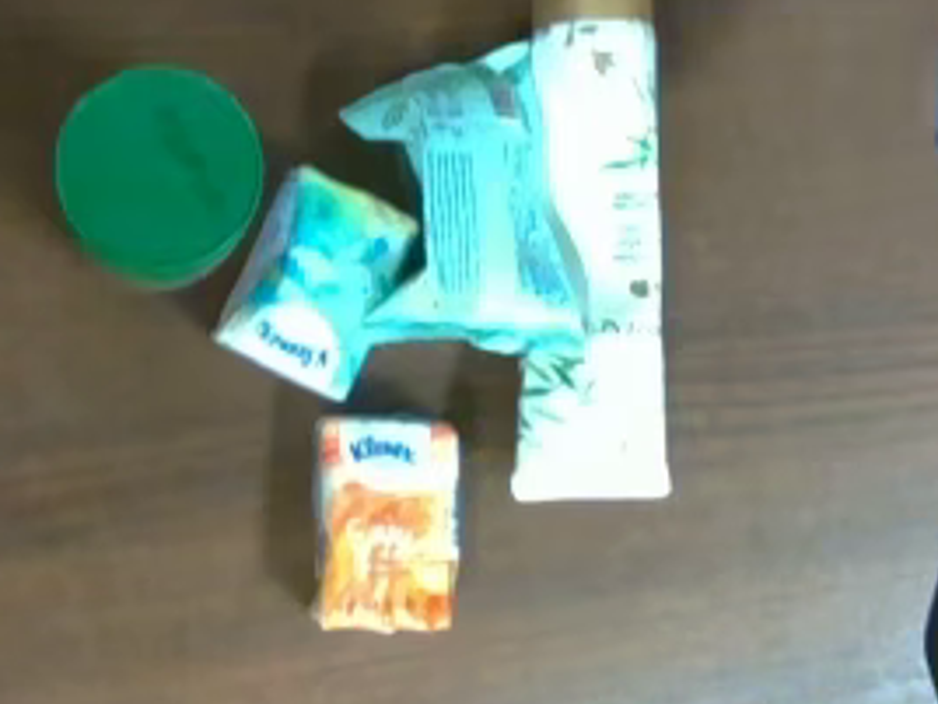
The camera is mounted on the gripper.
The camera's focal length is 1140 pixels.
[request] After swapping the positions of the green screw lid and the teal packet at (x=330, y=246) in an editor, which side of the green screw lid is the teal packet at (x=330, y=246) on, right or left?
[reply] left
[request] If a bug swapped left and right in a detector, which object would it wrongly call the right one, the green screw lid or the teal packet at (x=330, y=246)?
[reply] the green screw lid
